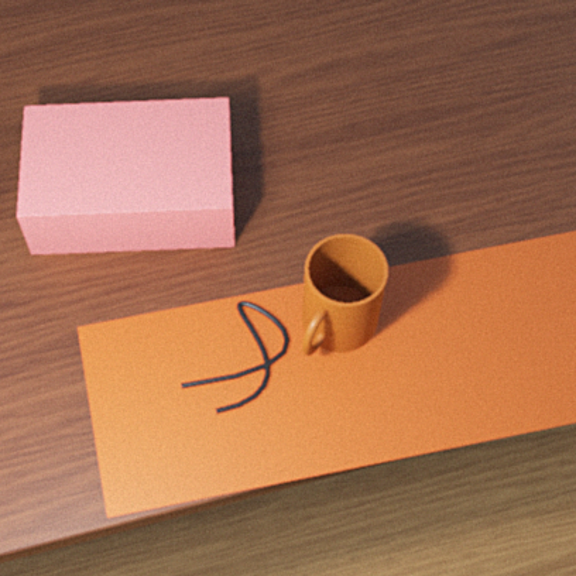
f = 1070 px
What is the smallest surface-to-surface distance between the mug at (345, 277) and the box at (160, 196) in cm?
approximately 10.9cm
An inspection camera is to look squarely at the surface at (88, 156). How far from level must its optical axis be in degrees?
approximately 90 deg
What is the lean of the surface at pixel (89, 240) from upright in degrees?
approximately 0 deg
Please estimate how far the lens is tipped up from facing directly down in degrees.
approximately 28 deg
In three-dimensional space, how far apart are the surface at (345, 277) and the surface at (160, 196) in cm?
approximately 22.3cm
